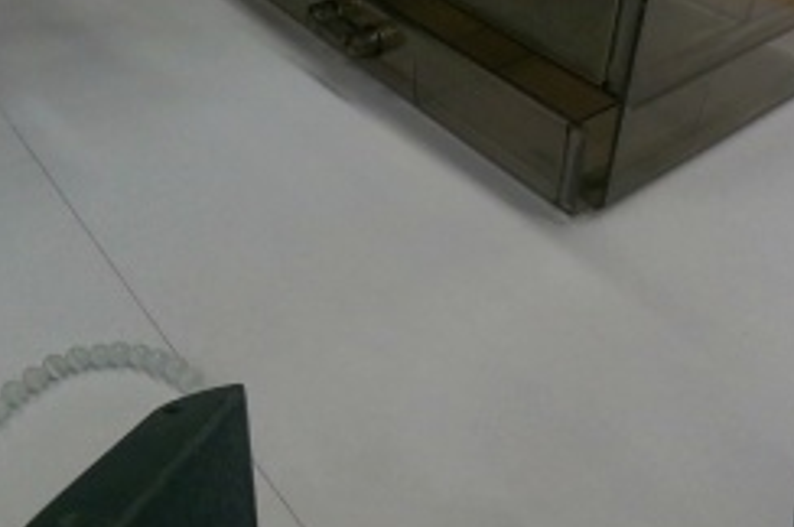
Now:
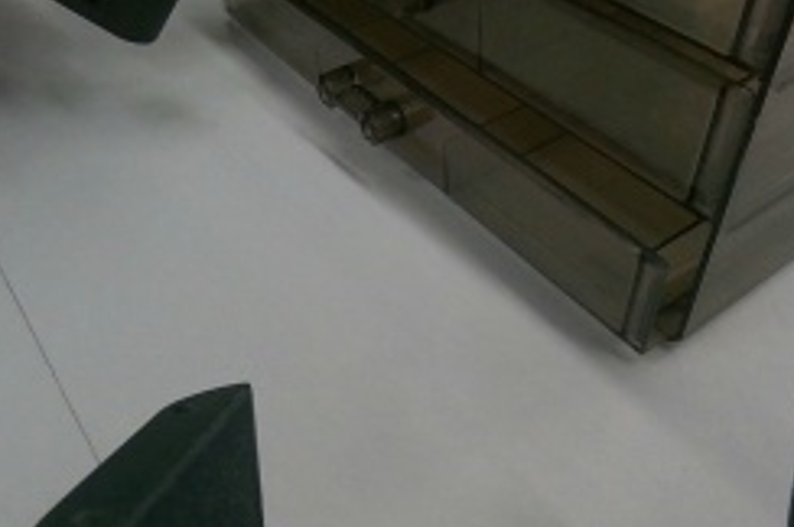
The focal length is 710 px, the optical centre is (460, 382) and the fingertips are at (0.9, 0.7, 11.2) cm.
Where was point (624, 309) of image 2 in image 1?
[557, 180]
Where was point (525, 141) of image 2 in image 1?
[489, 57]
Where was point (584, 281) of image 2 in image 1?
[527, 167]
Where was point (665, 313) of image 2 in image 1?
[590, 189]
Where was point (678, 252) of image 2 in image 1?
[597, 127]
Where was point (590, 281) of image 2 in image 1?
[532, 167]
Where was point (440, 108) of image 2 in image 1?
[412, 28]
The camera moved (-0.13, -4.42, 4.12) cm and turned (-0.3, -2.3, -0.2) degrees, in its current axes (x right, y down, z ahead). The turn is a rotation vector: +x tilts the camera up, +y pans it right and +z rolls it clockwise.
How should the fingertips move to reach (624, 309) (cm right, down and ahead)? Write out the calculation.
Match in image 1: (557, 180)
Lens distortion: small
Corrected for the turn = (557, 180) rotated by (0.3, 2.3, 0.2) degrees = (587, 175)
Disparity in y = 175 - 309 = -134 px
Pixels from centre = 175 - 382 = -207 px
Depth = (focal length * move down - pixels from centre * move ahead) / disparity = (710 * (-4.42) - (-207) * 4.12) / (-134) = (-3138.2 - (-852.84)) / (-134) = -2285.36 / (-134) = 17.1 cm
Right of the camera = (x - centre x) * depth / focal length = (624 - 460) * 17.1 / 710 = 3.9 cm
Down from the camera = (y - centre y) * depth / focal length = (309 - 382) * 17.1 / 710 = -1.8 cm
From the fingertips = (right, down, depth) - fingertips = (3.9, -1.8, 17.1) - (0.9, 0.7, 11.2) = (3.0, -2.5, 5.9) cm
Is that point where the fingertips would close? no
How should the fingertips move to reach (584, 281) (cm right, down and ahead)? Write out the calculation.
Match in image 1: (527, 167)
Lens distortion: small
Corrected for the turn = (527, 167) rotated by (0.3, 2.3, 0.2) degrees = (557, 162)
Disparity in y = 162 - 281 = -119 px
Pixels from centre = 162 - 382 = -220 px
Depth = (focal length * move down - pixels from centre * move ahead) / disparity = (710 * (-4.42) - (-220) * 4.12) / (-119) = (-3138.2 - (-906.4)) / (-119) = -2231.8 / (-119) = 18.8 cm
Right of the camera = (x - centre x) * depth / focal length = (584 - 460) * 18.8 / 710 = 3.3 cm
Down from the camera = (y - centre y) * depth / focal length = (281 - 382) * 18.8 / 710 = -2.7 cm
From the fingertips = (right, down, depth) - fingertips = (3.3, -2.7, 18.8) - (0.9, 0.7, 11.2) = (2.4, -3.4, 7.6) cm
Is that point where the fingertips would close? no
